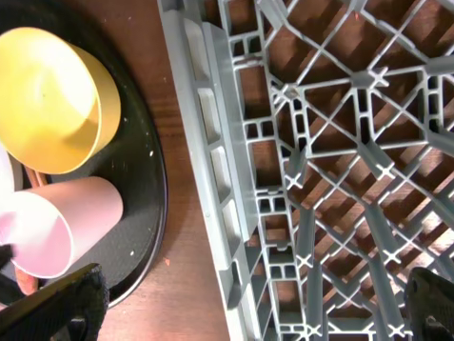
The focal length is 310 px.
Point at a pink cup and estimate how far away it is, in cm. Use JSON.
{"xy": [67, 203], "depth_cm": 25.0}
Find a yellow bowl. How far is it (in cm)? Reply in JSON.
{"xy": [48, 88], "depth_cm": 30.5}
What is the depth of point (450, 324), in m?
0.073
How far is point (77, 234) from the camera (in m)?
0.250
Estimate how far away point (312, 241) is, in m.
0.215
